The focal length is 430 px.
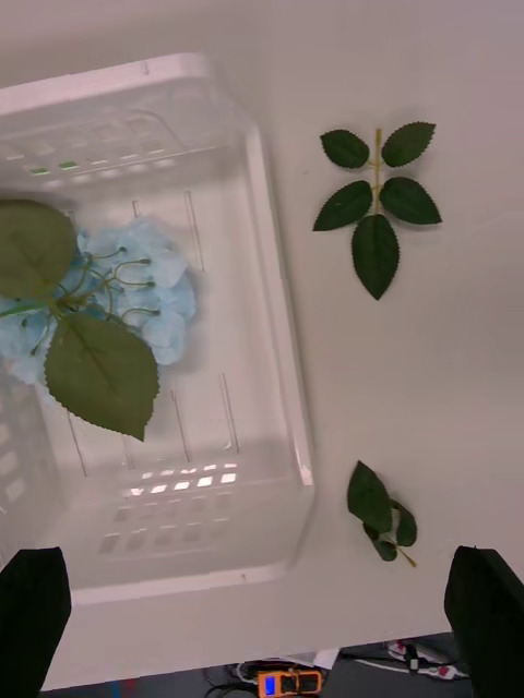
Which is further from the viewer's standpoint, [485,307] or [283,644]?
[283,644]

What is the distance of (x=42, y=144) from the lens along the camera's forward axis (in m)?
0.31

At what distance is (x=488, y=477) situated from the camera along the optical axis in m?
0.44

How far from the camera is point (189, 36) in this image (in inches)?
14.20

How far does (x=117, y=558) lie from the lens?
35.6cm

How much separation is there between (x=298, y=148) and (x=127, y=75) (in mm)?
166

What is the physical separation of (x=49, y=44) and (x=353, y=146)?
275 mm

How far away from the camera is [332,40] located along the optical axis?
1.183ft

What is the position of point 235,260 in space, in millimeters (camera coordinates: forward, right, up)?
(388, -22, 81)

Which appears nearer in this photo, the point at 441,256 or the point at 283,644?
the point at 441,256

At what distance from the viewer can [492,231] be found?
389 mm

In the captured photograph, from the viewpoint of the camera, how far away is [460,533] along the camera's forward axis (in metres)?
0.45

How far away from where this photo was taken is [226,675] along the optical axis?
1.38 meters

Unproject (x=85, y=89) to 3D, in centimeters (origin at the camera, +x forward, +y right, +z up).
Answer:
(26.0, -10.7, 16.0)

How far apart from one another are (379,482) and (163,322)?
268 mm

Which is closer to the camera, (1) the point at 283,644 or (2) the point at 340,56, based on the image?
(2) the point at 340,56

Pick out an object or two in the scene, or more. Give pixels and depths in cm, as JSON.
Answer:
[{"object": "blue flowers", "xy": [131, 295], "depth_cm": 34.7}]

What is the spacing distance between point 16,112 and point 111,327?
6.14 inches
